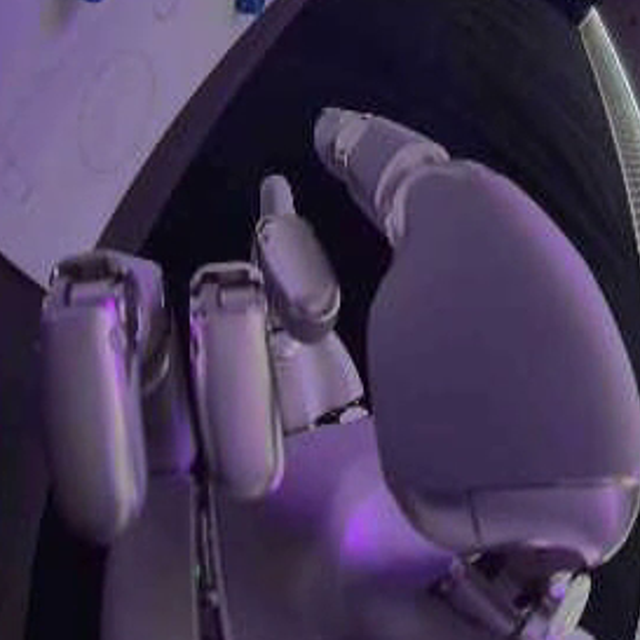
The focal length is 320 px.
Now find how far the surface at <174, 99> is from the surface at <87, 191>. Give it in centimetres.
9.2
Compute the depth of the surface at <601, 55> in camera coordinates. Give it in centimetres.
148.2
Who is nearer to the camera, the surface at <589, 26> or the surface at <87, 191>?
surface at <87, 191>
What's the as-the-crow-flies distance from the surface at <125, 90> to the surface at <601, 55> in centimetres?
316.0
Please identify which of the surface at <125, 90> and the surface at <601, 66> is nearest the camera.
surface at <125, 90>
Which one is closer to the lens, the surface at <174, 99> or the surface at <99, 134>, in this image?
surface at <99, 134>
